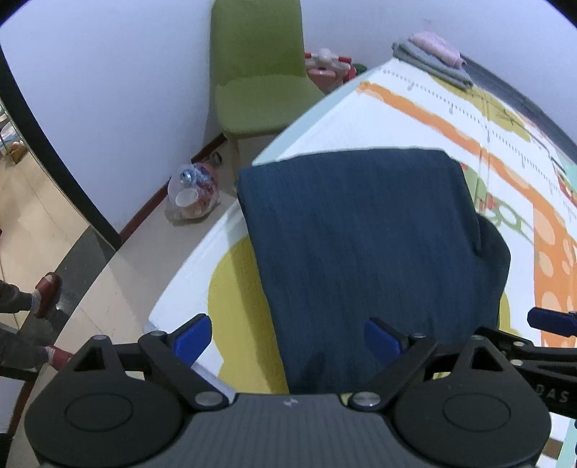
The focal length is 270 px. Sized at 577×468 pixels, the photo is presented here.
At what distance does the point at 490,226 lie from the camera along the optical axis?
0.264m

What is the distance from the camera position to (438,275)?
250mm

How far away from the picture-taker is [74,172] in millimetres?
701

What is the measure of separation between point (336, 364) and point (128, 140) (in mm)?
1063

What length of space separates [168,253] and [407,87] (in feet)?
3.581

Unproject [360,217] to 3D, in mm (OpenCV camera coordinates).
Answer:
(72, -34, 263)

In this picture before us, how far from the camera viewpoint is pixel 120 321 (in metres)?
0.969

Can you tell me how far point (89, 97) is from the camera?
0.589 metres

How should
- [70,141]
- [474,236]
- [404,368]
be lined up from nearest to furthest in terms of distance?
[404,368] → [474,236] → [70,141]

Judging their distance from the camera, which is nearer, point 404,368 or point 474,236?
point 404,368

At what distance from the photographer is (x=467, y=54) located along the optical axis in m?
1.187

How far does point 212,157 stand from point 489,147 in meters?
1.238

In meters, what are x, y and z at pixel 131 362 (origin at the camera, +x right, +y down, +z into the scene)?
(-0.056, 0.039, 0.078)

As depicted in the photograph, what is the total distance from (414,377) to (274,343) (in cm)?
20.5

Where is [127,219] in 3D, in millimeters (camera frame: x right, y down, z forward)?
(-744, -149, 1077)

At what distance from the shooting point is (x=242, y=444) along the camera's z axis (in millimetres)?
43

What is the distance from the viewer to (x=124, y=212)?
1.036 metres

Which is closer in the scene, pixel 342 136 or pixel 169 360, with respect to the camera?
pixel 169 360

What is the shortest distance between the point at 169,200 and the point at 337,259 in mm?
1024

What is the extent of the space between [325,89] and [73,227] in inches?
65.49

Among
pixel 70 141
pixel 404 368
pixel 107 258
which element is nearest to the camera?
pixel 404 368

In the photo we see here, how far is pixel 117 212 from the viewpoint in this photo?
1.001 m

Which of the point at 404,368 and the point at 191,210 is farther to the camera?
the point at 191,210
